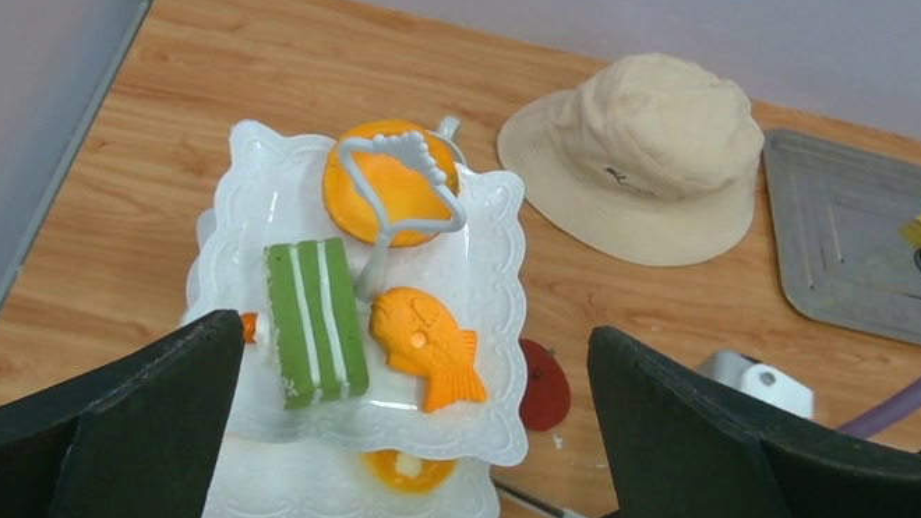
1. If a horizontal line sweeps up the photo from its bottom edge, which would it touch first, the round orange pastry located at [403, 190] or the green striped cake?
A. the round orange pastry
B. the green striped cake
B. the green striped cake
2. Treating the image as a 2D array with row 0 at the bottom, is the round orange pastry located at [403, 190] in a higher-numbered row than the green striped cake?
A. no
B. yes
B. yes
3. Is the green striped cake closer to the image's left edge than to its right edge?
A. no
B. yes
B. yes
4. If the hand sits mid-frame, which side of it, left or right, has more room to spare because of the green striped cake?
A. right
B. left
A. right
